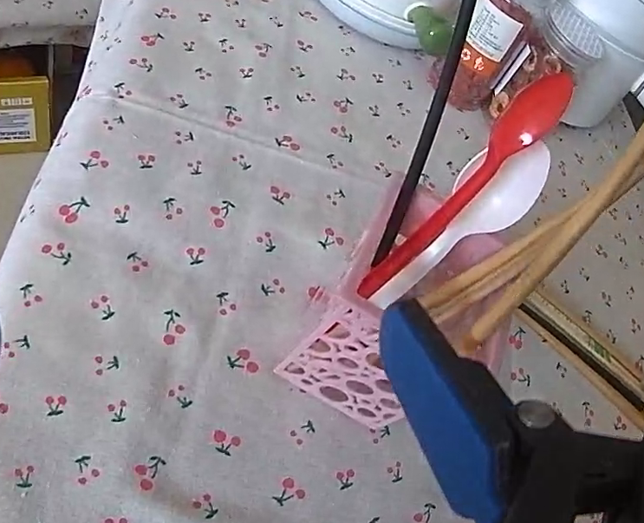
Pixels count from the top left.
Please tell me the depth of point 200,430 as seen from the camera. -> ~0.251 m
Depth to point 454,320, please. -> ~0.244 m
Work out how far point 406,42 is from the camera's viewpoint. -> ~0.438 m
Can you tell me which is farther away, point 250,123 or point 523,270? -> point 250,123
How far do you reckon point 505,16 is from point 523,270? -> ~0.239 m
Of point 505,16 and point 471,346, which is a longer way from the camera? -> point 505,16
